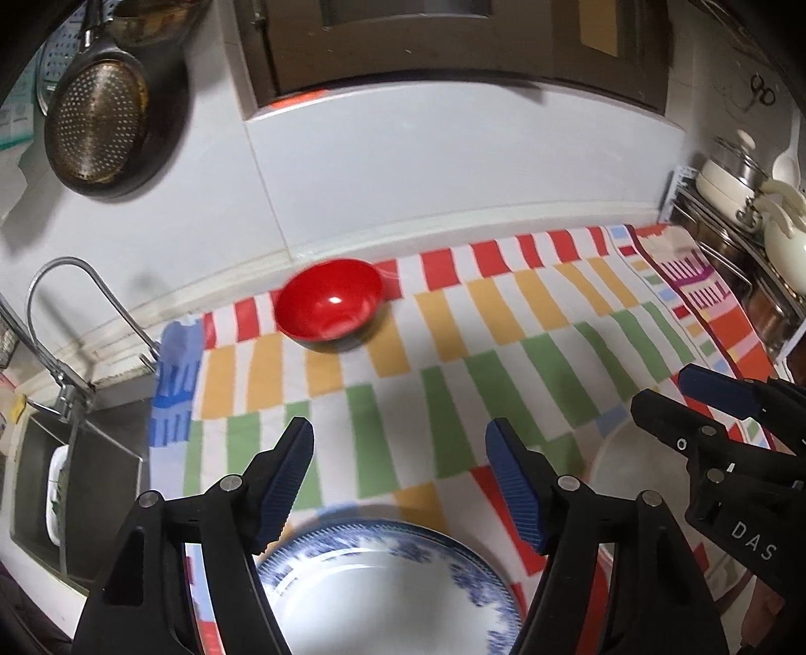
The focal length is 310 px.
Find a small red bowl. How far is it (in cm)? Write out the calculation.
Pixel: (328, 301)
Edge pixels: (275, 316), (383, 285)
Span in pixels = sqrt((383 - 275)**2 + (316 - 285)**2) = 112 px
Real span ~ 11.1 cm
Depth = focal length * real span / span in pixels = 310 * 11.1 / 112 = 30.7 cm
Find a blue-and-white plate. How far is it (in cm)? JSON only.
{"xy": [356, 587], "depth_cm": 17.4}
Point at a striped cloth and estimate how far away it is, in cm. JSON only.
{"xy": [544, 330], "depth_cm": 30.9}
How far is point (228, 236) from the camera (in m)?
0.324
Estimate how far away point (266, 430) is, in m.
0.270
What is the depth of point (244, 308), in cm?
36.1
